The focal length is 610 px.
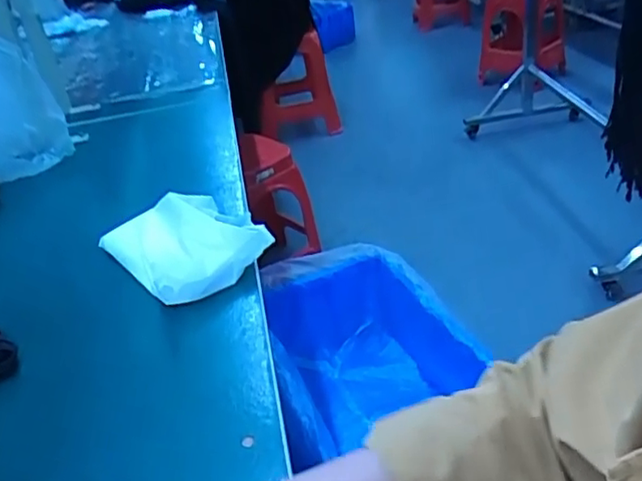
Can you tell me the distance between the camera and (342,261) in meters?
1.562

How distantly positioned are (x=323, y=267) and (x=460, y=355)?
39.4 centimetres

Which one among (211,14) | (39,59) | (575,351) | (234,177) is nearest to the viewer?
(575,351)

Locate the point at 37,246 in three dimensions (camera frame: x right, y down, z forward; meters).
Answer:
(-0.435, 0.009, 0.942)

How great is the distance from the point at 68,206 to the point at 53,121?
0.131 m

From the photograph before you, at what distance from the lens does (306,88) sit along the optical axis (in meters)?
2.592

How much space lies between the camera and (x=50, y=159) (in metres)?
0.948

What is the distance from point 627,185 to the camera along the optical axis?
6.688 feet

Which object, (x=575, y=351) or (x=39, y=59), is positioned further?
(x=39, y=59)

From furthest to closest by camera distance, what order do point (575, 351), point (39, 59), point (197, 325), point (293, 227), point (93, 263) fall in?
point (293, 227)
point (39, 59)
point (93, 263)
point (197, 325)
point (575, 351)

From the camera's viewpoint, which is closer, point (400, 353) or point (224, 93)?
point (224, 93)

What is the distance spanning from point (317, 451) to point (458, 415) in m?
0.777

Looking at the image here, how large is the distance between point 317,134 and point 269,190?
1.015 m

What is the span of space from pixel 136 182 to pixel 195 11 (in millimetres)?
736

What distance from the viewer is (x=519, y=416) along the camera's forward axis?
34.9cm

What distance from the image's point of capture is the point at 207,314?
63.8 centimetres

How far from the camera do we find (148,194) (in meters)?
0.955

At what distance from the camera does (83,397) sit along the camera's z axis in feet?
2.037

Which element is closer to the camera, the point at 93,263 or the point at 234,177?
the point at 234,177

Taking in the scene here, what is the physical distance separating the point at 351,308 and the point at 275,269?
260mm

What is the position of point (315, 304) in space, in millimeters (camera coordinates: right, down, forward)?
(-13, 161, 1533)

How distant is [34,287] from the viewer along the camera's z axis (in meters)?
0.935

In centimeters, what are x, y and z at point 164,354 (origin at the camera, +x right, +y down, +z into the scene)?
(-16.1, 11.7, 63.0)
